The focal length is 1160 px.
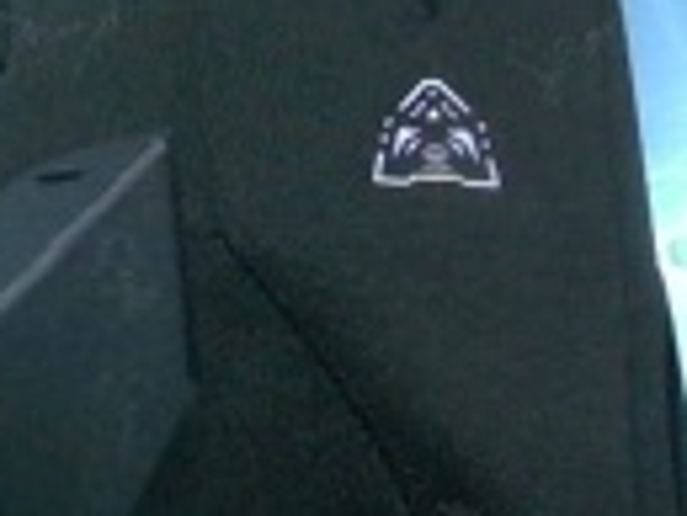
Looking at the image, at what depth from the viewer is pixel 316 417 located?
131 millimetres

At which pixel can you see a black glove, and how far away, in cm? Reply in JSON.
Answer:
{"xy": [316, 263], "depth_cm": 13.3}

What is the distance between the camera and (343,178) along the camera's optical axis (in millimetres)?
135

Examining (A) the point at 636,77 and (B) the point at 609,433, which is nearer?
(B) the point at 609,433

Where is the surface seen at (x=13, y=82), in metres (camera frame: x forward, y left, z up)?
(0.150, 0.040, 0.022)

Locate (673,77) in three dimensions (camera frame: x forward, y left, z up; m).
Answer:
(0.153, -0.045, 0.025)

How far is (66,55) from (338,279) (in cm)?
4.6

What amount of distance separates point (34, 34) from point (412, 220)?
0.176 ft

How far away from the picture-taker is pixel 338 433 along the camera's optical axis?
0.130 meters

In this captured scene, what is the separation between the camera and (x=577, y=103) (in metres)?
0.140

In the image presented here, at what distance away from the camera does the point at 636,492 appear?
0.418 ft

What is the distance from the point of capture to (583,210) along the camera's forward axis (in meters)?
0.135

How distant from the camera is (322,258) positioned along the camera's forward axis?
13.3cm

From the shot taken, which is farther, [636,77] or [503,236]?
[636,77]

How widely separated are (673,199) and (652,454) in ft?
0.124

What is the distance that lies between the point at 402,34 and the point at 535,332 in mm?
40

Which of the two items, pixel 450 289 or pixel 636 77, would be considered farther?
pixel 636 77

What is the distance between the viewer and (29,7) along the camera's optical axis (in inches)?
5.94
